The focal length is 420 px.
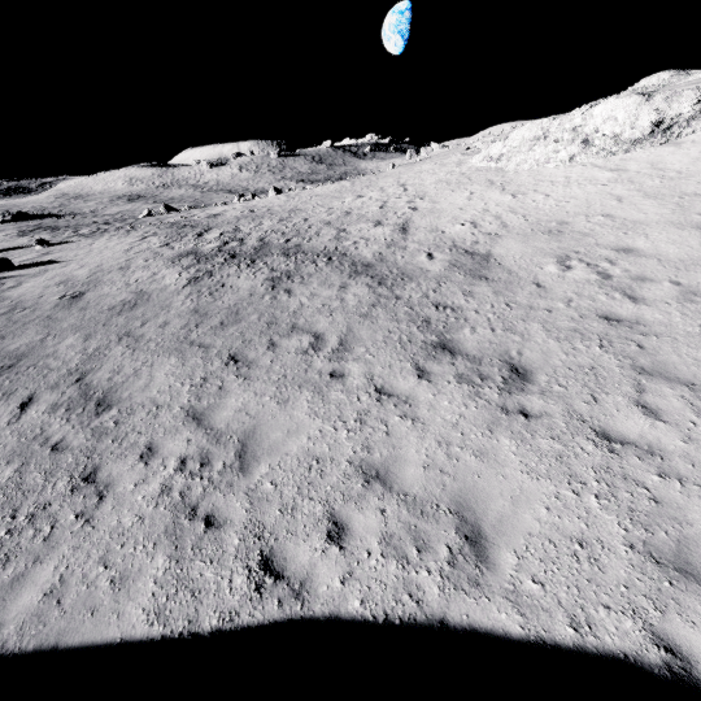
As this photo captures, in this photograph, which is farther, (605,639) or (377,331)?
(377,331)

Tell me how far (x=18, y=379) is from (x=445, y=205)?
1913 centimetres

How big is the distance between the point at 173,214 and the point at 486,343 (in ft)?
168

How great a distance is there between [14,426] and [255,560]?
6741 millimetres

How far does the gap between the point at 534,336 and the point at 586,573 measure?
5.73 metres

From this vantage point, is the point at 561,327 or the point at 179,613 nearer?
the point at 179,613

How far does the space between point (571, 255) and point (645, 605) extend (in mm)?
10868

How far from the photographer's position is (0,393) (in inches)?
392

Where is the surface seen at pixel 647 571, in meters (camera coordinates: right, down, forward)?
(3.69, 2.76, 5.20)

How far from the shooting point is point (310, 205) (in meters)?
30.9

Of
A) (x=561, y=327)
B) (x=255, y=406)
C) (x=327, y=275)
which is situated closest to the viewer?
(x=255, y=406)

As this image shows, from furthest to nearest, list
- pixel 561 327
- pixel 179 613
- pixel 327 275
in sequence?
pixel 327 275
pixel 561 327
pixel 179 613

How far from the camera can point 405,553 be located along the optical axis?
18.9 feet

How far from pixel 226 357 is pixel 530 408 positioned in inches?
283

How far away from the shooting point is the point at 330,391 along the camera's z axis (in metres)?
9.03

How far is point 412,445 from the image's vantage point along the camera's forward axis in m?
7.43

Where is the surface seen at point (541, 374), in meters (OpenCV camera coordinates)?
(3.97, 0.50, 8.69)

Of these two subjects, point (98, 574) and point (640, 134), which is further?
point (640, 134)

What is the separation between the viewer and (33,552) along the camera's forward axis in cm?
623

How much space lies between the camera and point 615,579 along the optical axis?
517cm

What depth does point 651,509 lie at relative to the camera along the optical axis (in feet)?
19.3

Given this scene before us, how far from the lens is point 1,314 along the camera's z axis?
47.7 ft

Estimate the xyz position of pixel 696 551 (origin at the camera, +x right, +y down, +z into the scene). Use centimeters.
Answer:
(440, 255, 533)
